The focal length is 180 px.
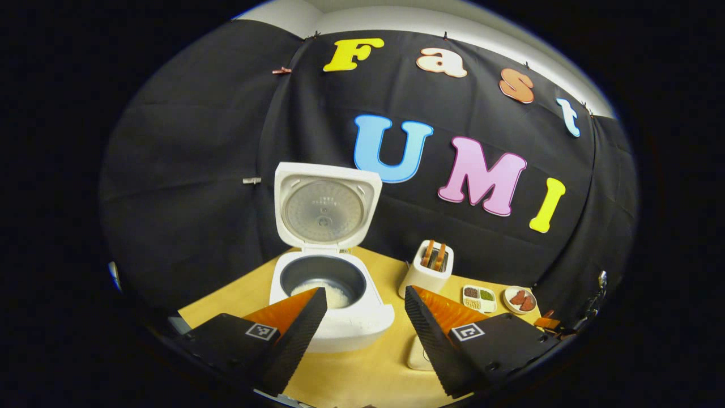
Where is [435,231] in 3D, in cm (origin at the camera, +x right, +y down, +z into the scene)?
(29.6, 10.9, 71.2)

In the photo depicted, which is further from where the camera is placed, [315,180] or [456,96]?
[456,96]

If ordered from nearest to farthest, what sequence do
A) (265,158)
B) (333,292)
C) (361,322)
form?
(361,322) → (333,292) → (265,158)

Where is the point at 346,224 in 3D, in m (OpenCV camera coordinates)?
(-0.048, 0.046, 0.466)

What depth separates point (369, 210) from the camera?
1.491 feet

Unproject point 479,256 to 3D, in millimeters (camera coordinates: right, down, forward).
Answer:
(502, 242, 654)

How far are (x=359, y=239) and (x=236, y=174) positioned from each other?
709 mm

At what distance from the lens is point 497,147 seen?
538 mm

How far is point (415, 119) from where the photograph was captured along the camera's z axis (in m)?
0.63

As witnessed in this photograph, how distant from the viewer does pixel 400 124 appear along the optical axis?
2.157 feet

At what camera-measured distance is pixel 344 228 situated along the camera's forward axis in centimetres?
47.1

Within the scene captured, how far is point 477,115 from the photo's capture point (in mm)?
536

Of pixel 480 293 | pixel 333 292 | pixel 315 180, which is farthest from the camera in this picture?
pixel 480 293

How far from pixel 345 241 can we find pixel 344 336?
0.31 meters

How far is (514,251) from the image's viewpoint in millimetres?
585

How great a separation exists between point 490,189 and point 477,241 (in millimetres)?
249

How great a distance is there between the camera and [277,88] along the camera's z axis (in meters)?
0.68

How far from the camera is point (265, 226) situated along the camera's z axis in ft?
2.94

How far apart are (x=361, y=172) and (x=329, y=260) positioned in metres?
0.27

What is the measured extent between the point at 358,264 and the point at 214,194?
2.432 feet

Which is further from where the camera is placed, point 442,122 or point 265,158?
point 265,158

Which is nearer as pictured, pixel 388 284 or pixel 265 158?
pixel 388 284

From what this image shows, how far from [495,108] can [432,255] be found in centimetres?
72.7
